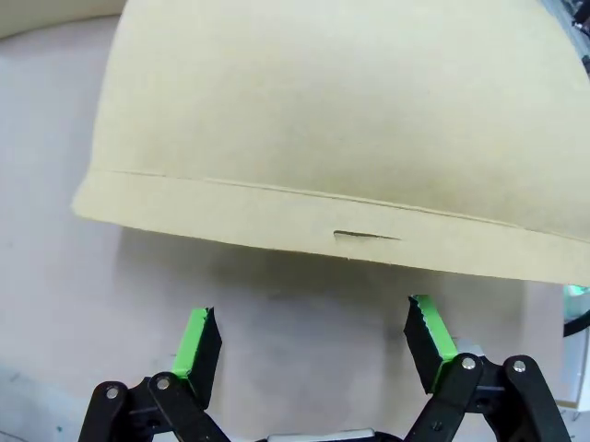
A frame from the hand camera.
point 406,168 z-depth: 11.5 cm
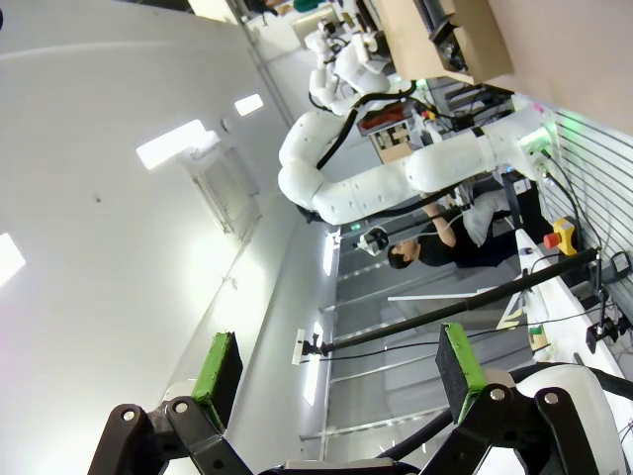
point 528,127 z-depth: 75.2 cm
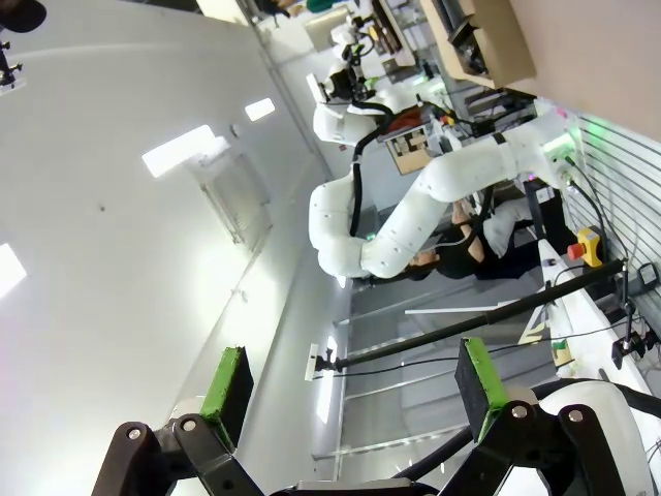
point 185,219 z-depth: 266.1 cm
